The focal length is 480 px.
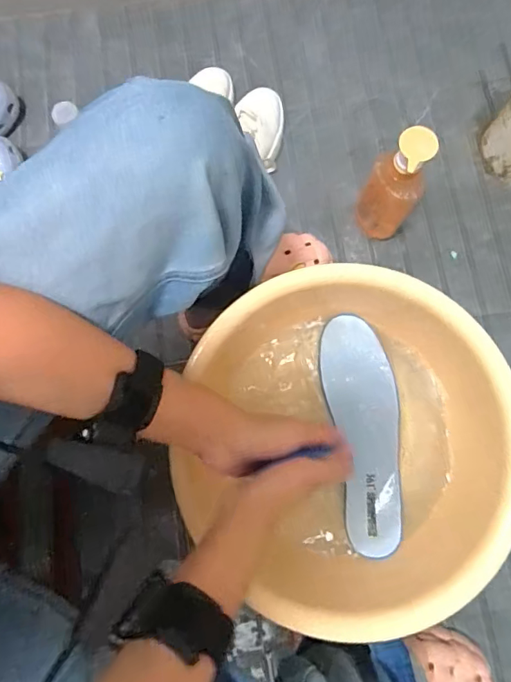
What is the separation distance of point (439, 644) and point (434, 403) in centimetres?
32.4

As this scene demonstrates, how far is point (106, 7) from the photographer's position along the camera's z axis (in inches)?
30.59

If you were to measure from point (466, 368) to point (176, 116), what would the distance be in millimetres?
370

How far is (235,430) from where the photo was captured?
39.1cm

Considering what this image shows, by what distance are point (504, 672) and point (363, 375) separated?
45.3 centimetres

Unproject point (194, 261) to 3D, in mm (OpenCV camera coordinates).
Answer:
(-46, -62, 362)

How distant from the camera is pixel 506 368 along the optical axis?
457mm

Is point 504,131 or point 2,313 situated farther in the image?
point 504,131

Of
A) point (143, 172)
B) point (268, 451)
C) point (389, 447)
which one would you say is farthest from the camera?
point (389, 447)

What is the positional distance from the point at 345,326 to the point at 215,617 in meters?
0.30

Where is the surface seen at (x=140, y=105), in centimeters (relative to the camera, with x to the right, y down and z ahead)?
(-7.2, -14.9, 28.7)

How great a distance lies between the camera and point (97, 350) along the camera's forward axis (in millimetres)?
334

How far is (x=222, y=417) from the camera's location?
1.270 feet

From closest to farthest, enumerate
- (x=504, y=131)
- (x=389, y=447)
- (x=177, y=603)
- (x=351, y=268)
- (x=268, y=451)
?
1. (x=177, y=603)
2. (x=268, y=451)
3. (x=351, y=268)
4. (x=389, y=447)
5. (x=504, y=131)

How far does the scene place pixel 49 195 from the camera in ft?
0.98

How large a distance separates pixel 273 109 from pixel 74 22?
394mm

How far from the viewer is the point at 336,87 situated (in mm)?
773

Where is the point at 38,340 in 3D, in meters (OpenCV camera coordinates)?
(-0.139, -0.003, 0.311)

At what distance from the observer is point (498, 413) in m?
0.47

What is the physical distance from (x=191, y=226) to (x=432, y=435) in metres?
0.35

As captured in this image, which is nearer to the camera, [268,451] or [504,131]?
[268,451]

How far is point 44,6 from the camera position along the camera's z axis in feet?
2.53

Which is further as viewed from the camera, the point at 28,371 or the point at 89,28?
the point at 89,28
